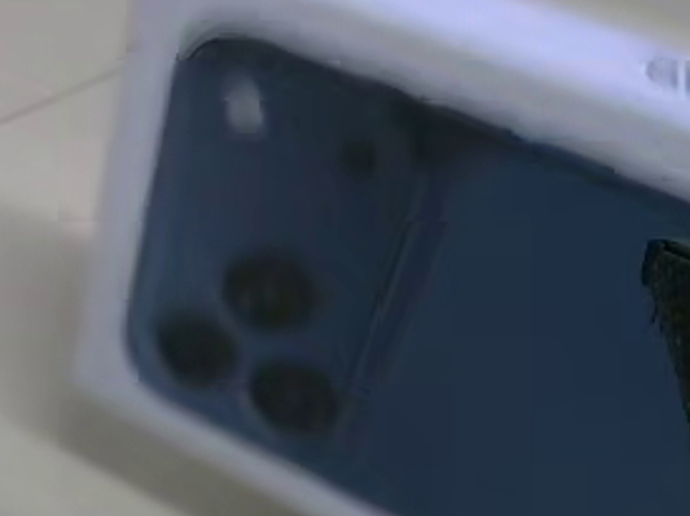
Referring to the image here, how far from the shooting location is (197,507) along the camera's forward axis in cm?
22.0

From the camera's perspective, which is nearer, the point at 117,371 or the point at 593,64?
the point at 593,64

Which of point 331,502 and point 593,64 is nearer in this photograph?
point 593,64

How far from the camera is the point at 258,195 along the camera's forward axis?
16.4cm

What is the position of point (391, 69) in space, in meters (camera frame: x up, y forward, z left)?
(0.028, 0.146, -0.007)

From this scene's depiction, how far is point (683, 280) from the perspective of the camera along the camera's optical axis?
0.332 ft

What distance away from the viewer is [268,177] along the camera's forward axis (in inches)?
6.37

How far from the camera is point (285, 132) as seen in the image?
0.157 meters

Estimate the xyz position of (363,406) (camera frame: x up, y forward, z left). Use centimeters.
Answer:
(-2.6, 17.6, -0.3)

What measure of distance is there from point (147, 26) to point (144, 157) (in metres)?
0.023

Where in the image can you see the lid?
(522, 361)

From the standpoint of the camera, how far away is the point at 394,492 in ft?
0.601

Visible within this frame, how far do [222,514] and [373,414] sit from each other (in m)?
0.062

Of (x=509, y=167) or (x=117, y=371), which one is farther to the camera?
(x=117, y=371)

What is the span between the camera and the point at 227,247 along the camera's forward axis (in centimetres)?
17.1

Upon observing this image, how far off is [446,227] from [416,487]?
0.172 feet

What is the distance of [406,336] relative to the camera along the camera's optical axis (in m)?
0.165

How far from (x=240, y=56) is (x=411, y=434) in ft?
0.230
